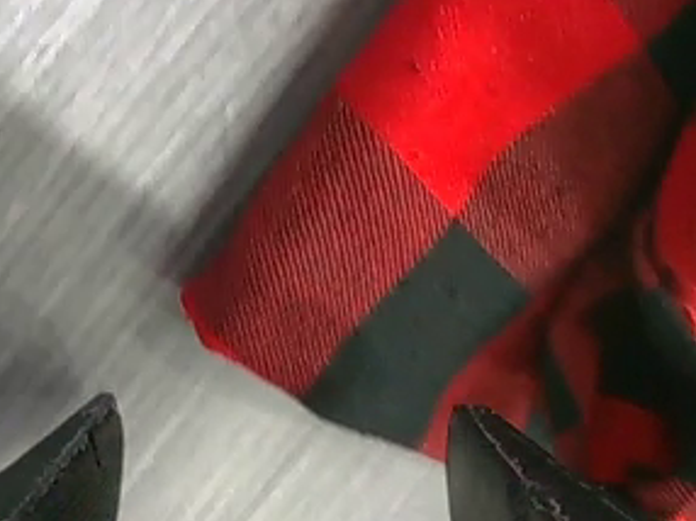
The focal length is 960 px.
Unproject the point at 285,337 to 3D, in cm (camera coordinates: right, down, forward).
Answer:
(-1.0, 1.2, 15.3)

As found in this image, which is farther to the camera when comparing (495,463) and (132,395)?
(132,395)

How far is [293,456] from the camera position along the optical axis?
19.2 centimetres

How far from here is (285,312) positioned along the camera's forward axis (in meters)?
0.15

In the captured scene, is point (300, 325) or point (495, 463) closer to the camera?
point (495, 463)

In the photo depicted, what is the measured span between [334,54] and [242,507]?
9.1cm

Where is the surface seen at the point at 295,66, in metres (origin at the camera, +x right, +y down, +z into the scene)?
(-0.008, -0.030, 0.151)

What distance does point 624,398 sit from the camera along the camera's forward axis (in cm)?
17.2

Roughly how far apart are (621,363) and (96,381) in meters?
0.09

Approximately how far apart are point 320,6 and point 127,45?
1.30 inches

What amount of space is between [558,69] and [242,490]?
99mm

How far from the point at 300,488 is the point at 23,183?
0.10m

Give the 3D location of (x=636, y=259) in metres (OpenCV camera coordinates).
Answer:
(0.050, 0.000, 0.166)

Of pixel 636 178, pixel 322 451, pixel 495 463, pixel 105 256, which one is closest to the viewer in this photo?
pixel 495 463

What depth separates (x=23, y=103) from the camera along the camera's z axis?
125mm

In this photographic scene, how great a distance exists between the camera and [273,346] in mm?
152

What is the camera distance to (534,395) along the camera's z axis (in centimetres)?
18.5

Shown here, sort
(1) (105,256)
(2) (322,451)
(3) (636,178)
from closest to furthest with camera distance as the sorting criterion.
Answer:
(1) (105,256) < (3) (636,178) < (2) (322,451)

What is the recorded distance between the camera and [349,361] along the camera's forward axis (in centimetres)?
15.9

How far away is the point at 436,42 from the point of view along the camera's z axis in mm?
144

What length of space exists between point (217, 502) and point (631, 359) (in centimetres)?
8.2

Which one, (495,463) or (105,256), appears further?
(105,256)

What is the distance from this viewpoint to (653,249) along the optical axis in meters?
0.16
